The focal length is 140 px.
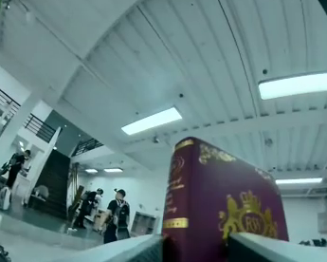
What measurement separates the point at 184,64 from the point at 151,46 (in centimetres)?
45.1

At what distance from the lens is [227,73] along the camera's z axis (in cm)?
163.1

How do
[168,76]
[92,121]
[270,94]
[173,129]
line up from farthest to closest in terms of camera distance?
[92,121]
[173,129]
[168,76]
[270,94]

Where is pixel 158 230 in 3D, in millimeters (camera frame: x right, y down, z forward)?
(-232, 2425, 3026)

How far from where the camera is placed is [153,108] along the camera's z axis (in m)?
2.56

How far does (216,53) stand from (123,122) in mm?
2264

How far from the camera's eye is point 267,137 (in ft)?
7.04

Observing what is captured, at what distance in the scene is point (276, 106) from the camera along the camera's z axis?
1.65 meters

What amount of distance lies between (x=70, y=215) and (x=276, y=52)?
608.7 centimetres

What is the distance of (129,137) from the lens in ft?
11.77

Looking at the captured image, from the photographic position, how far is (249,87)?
64.85 inches

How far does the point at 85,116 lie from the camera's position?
11.135ft

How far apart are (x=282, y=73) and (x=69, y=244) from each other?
4.68 m

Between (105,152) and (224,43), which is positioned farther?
(105,152)

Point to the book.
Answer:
(209, 209)

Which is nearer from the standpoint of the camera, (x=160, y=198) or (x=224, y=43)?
(x=224, y=43)

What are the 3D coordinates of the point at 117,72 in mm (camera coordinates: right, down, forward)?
(-704, -883, 2173)

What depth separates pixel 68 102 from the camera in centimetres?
315.4
